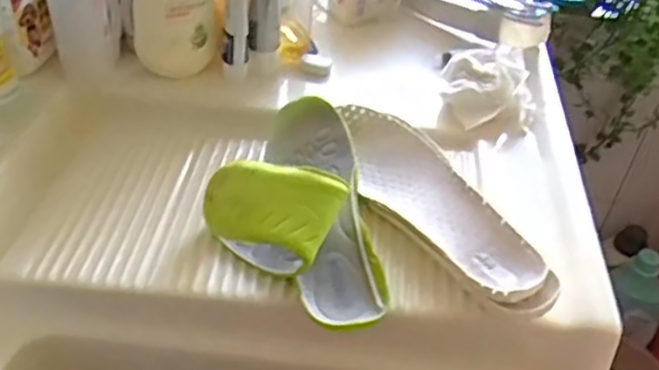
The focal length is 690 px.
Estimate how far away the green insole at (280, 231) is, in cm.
52.6
